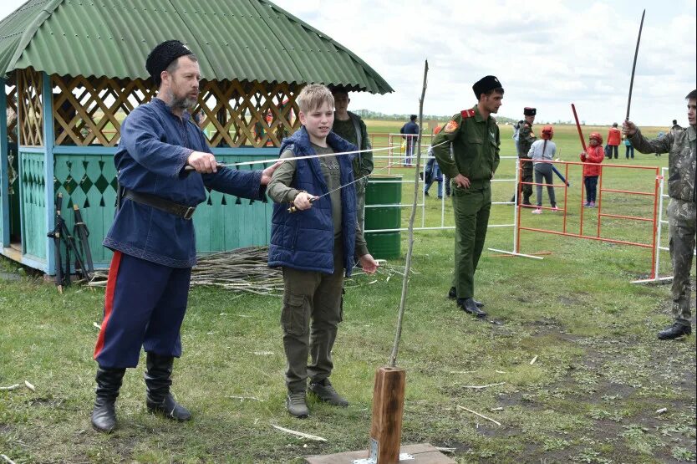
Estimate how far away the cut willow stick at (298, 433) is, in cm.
411.3
